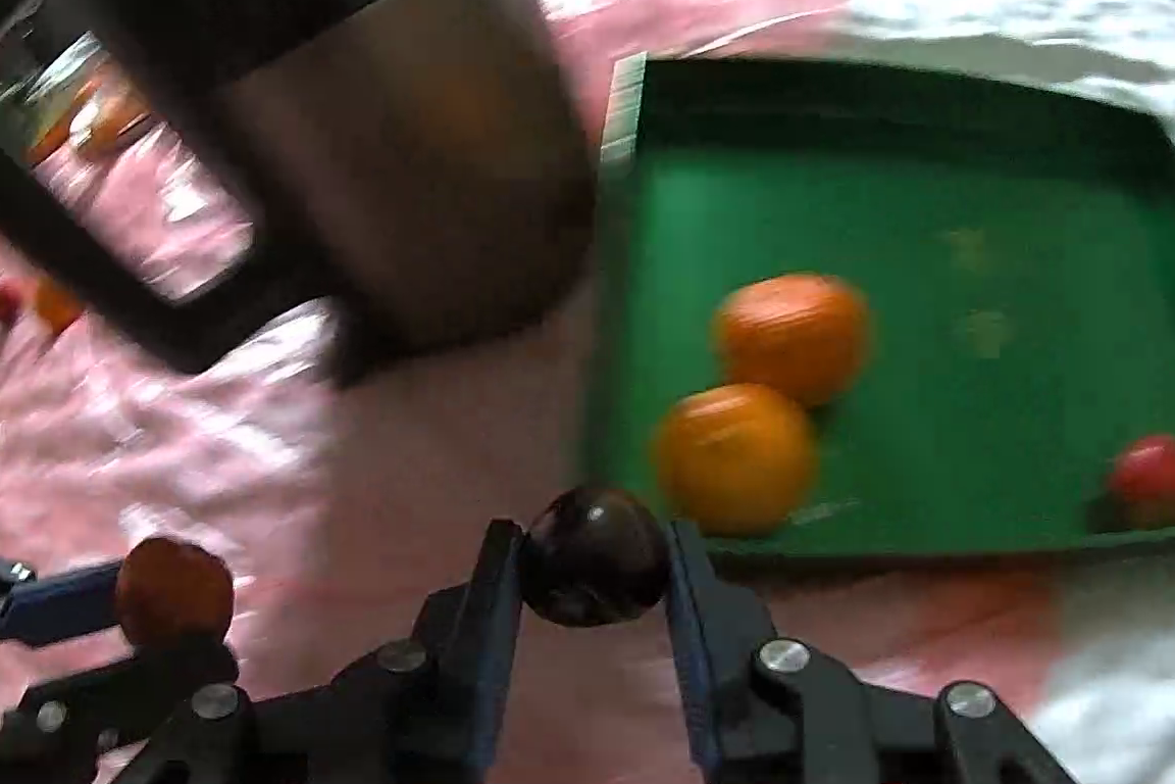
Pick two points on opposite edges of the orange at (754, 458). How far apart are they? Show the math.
Real span: about 4.6 cm
Endpoints: (656, 469), (815, 452)
Apparent span = sqrt((815 - 656)^2 + (469 - 452)^2) = 160 px
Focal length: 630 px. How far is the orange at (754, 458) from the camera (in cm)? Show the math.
Distance = focal length * real span / apparent span = 630 * 4.6 / 160 = 18.1 cm
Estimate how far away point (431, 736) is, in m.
0.067
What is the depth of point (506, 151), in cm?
18.9
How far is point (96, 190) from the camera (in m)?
0.343
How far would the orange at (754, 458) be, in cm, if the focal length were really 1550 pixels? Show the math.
Distance = focal length * real span / apparent span = 1550 * 4.6 / 160 = 44.6 cm
